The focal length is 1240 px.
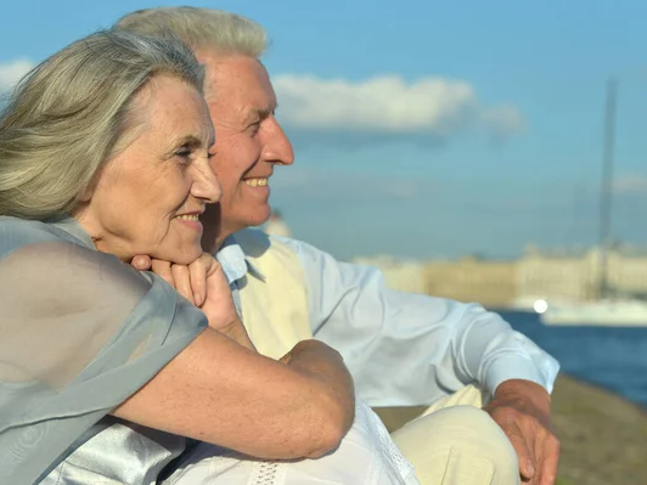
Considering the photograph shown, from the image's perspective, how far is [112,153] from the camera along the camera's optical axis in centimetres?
211

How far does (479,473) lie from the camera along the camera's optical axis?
238cm

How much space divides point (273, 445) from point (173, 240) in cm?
44

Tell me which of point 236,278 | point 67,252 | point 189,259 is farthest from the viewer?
point 236,278

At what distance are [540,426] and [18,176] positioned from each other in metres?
1.34

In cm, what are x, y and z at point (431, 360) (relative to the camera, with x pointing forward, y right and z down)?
(332, 29, 32)

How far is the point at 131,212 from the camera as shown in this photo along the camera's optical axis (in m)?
2.17

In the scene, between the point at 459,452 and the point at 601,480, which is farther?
the point at 601,480

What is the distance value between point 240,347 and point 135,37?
60cm

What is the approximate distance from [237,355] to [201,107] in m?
0.53

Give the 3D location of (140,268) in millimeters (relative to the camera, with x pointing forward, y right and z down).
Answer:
(2237, -330, 46)

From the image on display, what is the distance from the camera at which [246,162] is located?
302 cm

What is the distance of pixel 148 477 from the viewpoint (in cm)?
211

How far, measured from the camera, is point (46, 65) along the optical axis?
6.98 ft

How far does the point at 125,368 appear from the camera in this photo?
75.1 inches

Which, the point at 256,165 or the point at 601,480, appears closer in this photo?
the point at 256,165

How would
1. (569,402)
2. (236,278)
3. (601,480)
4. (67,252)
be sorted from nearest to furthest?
(67,252) → (236,278) → (601,480) → (569,402)

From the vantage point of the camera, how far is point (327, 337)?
132 inches

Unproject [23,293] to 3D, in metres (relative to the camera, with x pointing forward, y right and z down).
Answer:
(1.86, -0.45, 0.08)

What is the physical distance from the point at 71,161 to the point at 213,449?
56cm

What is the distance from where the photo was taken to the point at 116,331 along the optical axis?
1912 mm

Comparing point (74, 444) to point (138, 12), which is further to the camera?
point (138, 12)

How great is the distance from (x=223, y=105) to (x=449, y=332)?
0.86 m
